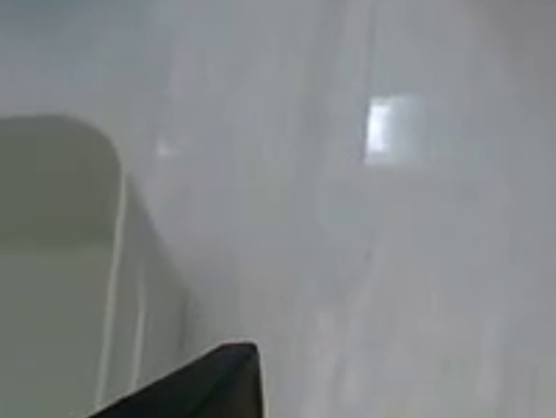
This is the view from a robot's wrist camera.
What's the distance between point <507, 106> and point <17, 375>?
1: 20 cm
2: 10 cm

1

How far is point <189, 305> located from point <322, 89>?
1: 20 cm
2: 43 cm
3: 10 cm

3

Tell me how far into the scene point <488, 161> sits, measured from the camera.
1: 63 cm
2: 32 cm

2

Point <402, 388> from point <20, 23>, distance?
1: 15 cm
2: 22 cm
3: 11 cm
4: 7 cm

2

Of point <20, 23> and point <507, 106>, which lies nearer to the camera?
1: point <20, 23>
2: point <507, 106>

2

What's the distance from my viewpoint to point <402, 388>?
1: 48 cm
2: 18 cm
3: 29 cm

3

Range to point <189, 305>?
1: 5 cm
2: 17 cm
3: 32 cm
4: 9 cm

3

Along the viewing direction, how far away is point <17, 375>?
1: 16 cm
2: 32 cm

2

